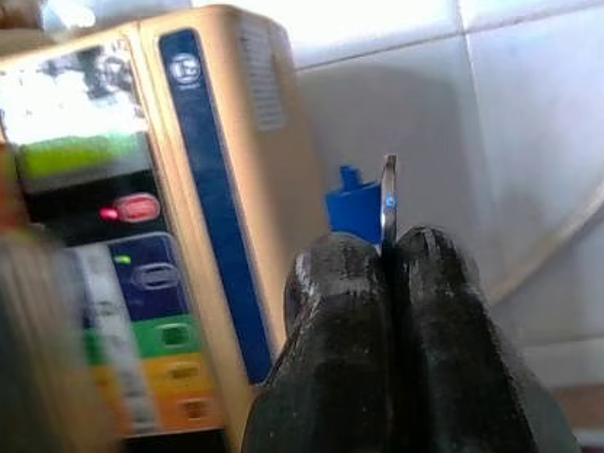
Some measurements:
Prompt: how far is it the spot at (472, 400) to the spot at (488, 161)
I need it in metres.
Response: 0.371 m

Prompt: Along the viewing direction, how far away is the spot at (79, 217) in metres?
Response: 0.277 m

Prompt: What's the depth to the spot at (459, 64) in metres?
Response: 0.404 m

